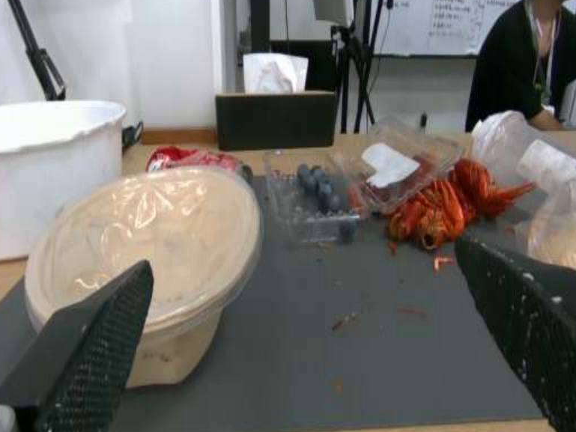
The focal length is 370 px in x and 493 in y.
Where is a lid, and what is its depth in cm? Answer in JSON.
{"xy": [189, 221], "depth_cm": 32.4}
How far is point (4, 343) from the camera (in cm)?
26.6
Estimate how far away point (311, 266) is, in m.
0.35
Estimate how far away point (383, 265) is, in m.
0.35
